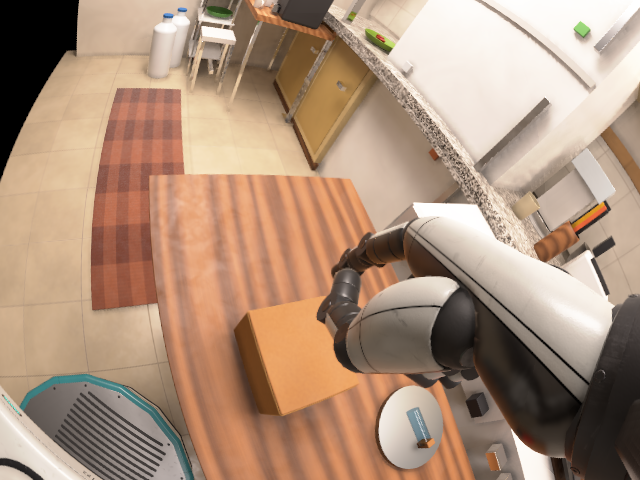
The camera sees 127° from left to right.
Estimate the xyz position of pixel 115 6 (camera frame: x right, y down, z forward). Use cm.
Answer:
(-159.7, -182.4, 131.8)

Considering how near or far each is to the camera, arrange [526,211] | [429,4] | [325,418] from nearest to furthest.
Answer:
[325,418] → [526,211] → [429,4]

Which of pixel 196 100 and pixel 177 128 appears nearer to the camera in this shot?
pixel 177 128

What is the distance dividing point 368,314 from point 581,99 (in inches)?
43.49

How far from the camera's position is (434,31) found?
41.14 inches

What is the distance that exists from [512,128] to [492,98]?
15.1 centimetres

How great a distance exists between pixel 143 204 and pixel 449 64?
62.16 inches

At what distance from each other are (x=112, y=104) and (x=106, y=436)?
188.7cm

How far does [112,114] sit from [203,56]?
87.9cm

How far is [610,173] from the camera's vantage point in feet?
3.041

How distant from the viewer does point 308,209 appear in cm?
63.1

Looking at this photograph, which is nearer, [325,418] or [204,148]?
[325,418]

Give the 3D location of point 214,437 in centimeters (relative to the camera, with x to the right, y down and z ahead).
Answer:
(-14.9, 27.8, 32.3)

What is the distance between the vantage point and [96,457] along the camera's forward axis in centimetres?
48.6

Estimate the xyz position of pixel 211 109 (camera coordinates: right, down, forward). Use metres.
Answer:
(-0.777, -0.934, 1.828)

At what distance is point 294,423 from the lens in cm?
38.4

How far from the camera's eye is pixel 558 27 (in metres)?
0.583

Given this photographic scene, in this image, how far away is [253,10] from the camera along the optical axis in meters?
1.330

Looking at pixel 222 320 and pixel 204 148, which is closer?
pixel 222 320

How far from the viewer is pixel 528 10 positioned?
654mm

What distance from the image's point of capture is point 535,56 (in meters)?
0.702

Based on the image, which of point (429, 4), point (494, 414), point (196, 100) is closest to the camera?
point (494, 414)

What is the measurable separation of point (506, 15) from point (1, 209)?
2457mm
